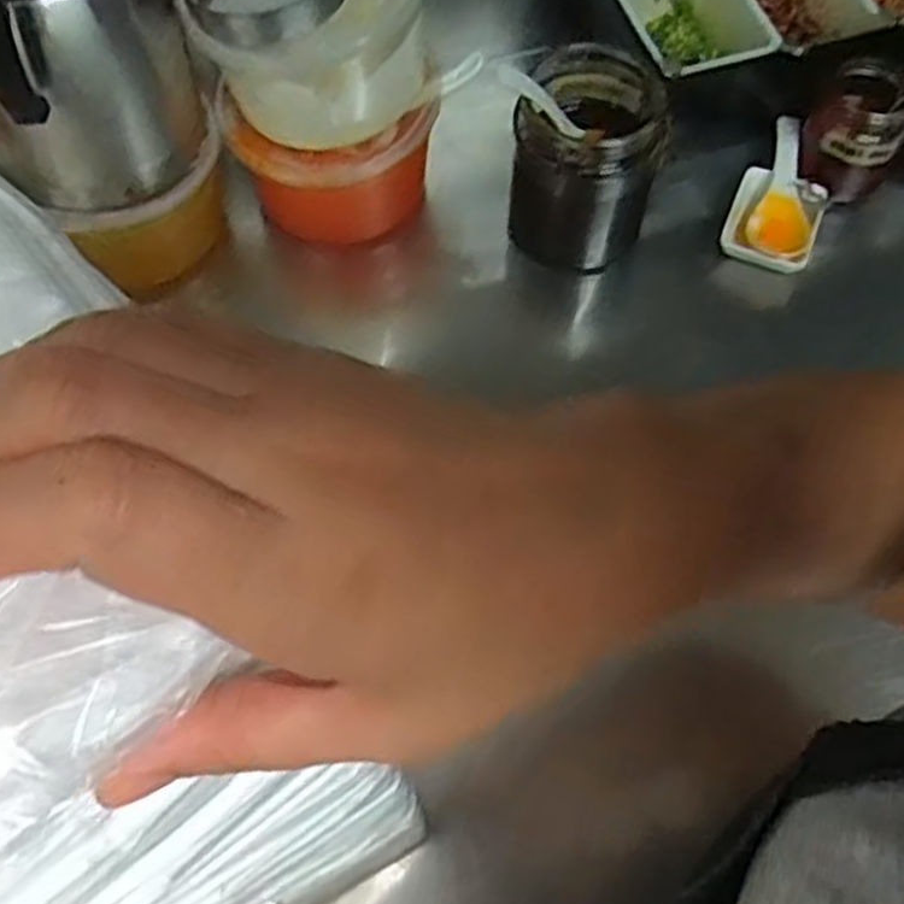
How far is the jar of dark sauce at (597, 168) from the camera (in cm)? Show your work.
Opposite edges: (589, 43), (589, 274)
Real size: about 15.5 cm
Size in pixels = 274 - 43 = 231 px
Focal length: about 950 px
Distance = focal length * real size / size in pixels = 950 * 15.5 / 231 = 63.7 cm
